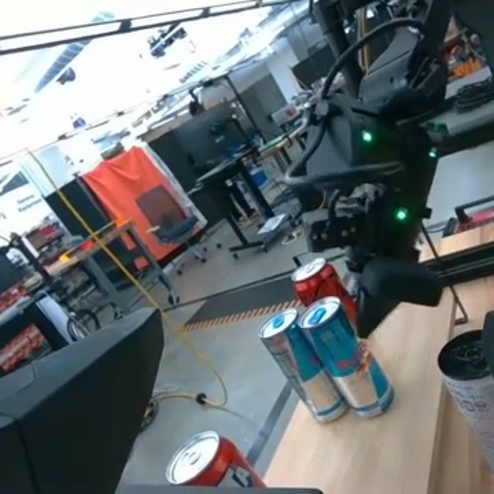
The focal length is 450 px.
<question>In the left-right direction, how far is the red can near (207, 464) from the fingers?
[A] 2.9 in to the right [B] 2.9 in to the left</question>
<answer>B</answer>
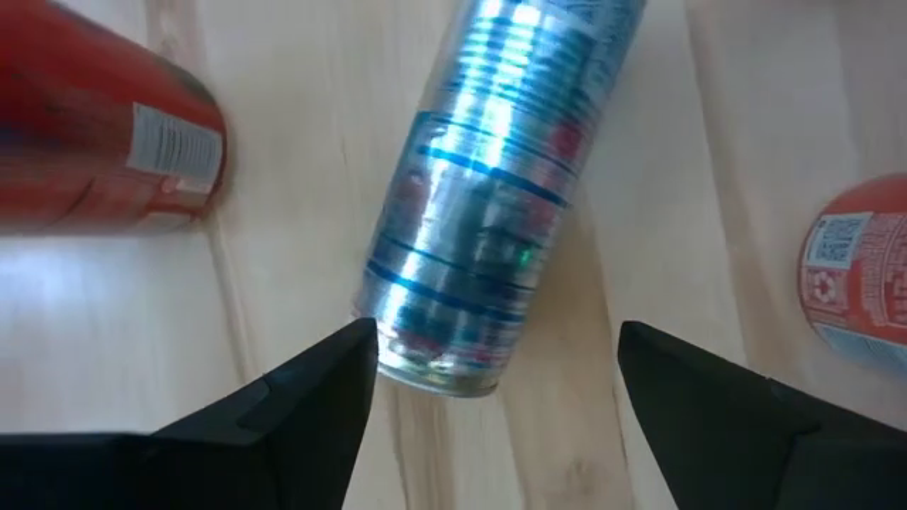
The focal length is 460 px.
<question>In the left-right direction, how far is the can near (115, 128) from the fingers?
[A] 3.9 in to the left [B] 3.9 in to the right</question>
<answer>A</answer>
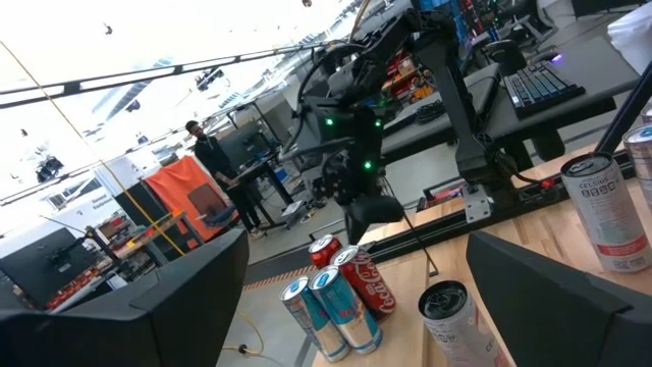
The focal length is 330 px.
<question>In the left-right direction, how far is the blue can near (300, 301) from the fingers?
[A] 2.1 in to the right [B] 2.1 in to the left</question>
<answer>B</answer>
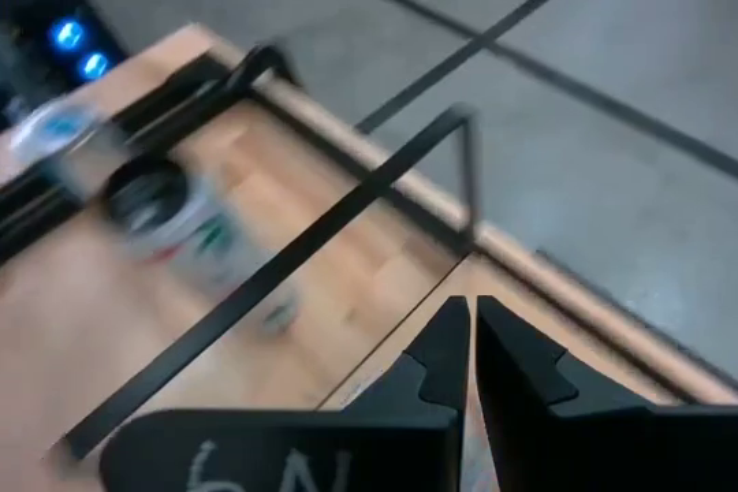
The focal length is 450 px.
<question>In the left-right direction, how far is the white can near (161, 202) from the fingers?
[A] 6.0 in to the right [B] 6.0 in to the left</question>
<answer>B</answer>
